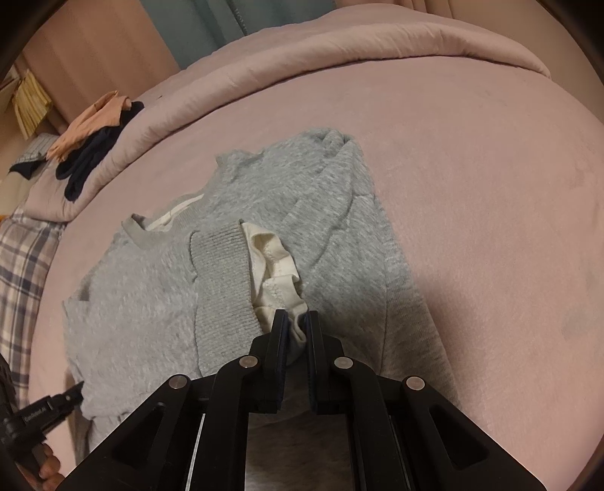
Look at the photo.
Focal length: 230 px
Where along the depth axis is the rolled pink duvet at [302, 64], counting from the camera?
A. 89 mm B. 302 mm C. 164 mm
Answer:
B. 302 mm
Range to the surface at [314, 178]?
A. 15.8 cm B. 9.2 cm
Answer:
A. 15.8 cm
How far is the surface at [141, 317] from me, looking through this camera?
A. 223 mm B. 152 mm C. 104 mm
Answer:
B. 152 mm
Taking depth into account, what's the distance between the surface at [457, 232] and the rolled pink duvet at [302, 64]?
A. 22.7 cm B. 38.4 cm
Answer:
B. 38.4 cm
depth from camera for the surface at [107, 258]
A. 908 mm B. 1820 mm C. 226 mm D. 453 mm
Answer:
C. 226 mm
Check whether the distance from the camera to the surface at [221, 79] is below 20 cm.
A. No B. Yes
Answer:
A. No
